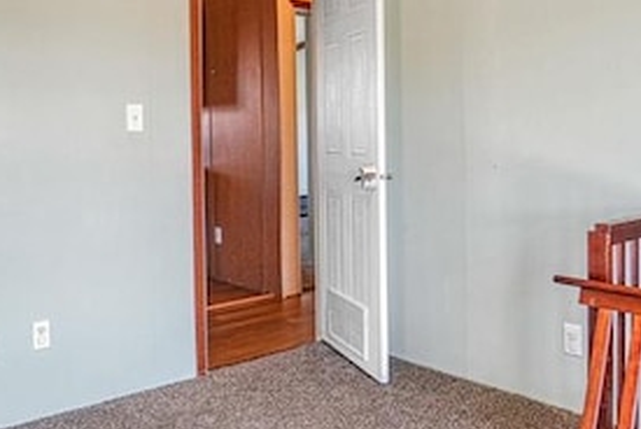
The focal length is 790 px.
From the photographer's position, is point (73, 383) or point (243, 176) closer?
point (73, 383)

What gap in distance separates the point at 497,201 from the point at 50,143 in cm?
185

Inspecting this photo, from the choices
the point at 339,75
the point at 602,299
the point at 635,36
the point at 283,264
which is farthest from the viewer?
the point at 283,264

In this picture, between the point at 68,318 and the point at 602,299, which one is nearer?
the point at 602,299

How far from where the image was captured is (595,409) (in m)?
2.12

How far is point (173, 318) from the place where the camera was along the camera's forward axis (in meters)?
3.44

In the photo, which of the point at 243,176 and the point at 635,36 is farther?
the point at 243,176

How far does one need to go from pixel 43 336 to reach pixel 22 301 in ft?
0.55

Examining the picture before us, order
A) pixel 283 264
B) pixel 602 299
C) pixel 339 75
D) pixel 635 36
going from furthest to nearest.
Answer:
pixel 283 264 > pixel 339 75 > pixel 635 36 > pixel 602 299

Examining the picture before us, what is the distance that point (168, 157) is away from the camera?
3356mm

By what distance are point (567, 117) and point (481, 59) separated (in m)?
0.46

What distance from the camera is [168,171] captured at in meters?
3.37

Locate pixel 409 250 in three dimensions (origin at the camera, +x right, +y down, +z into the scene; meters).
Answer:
(0.41, 0.16, 3.77)

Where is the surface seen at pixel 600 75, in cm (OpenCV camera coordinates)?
(108, -54, 306)

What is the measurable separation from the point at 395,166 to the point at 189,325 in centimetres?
119

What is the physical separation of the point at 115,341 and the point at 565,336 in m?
1.81

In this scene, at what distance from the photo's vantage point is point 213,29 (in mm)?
5427

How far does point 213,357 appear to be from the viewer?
384cm

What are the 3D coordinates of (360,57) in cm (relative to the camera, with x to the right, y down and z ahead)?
(18, -70, 346)

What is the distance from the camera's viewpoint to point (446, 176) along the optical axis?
3565 millimetres

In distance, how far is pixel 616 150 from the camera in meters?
3.06

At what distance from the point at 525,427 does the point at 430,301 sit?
2.59 feet

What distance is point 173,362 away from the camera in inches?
137
